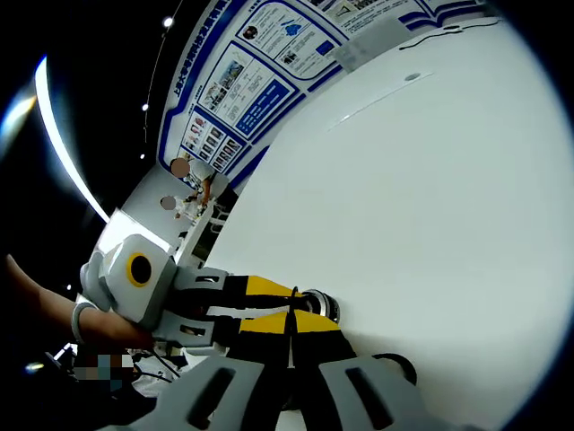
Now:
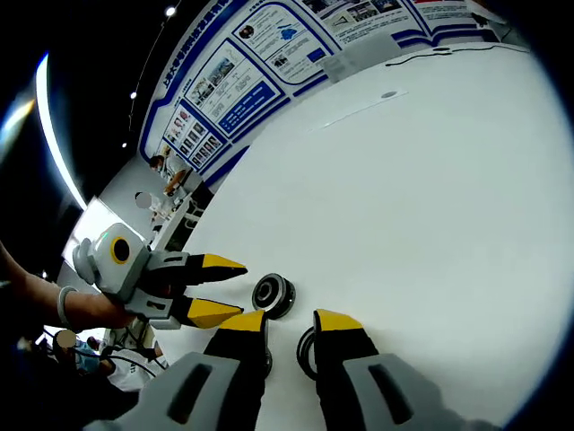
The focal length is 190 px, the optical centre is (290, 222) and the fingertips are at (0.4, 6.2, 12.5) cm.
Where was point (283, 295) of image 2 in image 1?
[327, 313]
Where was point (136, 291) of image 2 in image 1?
[164, 314]
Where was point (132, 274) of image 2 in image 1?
[156, 296]
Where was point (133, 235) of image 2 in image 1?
[155, 248]
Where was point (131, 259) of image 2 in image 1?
[153, 280]
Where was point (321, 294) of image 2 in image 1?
[360, 307]
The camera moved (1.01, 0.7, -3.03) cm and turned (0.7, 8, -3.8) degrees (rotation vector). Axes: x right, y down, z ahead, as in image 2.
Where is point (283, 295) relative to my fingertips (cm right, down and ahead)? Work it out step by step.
Match in image 1: (327, 313)
Lens distortion: too large to triangulate
Depth ≈ 16.0 cm
Right of the camera ≈ -0.6 cm
Down from the camera ≈ 6.5 cm
Offset = (right, down, depth) - fingertips = (-0.6, 6.5, 16.0) - (0.4, 6.2, 12.5) = (-1.0, 0.3, 3.5) cm
Between the fingers? no
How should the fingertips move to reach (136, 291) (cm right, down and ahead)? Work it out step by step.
Match in image 1: (164, 314)
Lens distortion: too large to triangulate
Depth ≈ 14.9 cm
Right of the camera ≈ -17.1 cm
Down from the camera ≈ 7.7 cm
Offset = (right, down, depth) - fingertips = (-17.1, 7.7, 14.9) - (0.4, 6.2, 12.5) = (-17.5, 1.5, 2.4) cm
Between the fingers? no
